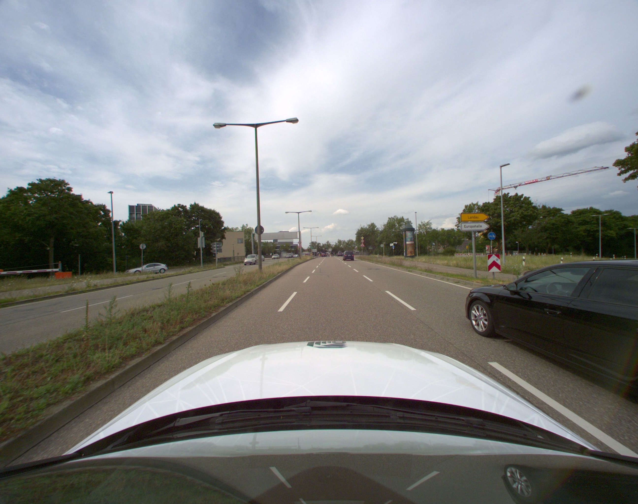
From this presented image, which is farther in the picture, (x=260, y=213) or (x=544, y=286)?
(x=260, y=213)

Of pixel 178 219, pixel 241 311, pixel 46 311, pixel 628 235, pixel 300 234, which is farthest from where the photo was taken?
pixel 628 235

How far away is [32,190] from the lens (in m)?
27.1

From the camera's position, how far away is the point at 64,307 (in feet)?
28.0

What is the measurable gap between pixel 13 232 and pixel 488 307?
43.6 metres

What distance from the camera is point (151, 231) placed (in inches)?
1493

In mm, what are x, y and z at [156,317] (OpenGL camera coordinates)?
(-3530, -1401, -5057)

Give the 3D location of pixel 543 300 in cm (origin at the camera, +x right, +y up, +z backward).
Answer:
(278, -62, -302)

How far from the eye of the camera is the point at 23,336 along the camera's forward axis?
16.5 feet

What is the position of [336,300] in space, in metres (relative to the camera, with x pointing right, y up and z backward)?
(0.39, -1.53, -7.36)

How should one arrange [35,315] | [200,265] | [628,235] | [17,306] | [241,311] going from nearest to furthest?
[241,311] → [35,315] → [17,306] → [200,265] → [628,235]

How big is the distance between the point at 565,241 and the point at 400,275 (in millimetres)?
83832

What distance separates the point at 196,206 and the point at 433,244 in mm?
51948

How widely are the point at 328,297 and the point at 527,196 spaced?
6297cm

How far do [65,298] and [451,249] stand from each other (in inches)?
2800

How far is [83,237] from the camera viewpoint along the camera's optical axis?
3298 centimetres

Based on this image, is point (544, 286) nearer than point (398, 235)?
Yes

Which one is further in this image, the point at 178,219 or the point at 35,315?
the point at 178,219

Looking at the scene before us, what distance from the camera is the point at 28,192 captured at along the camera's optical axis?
26994 millimetres

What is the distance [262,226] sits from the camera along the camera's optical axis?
1574 cm

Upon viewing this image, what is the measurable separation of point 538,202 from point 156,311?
7370 cm

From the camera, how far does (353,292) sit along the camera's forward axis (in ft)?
29.1

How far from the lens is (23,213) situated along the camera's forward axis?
26.1 m
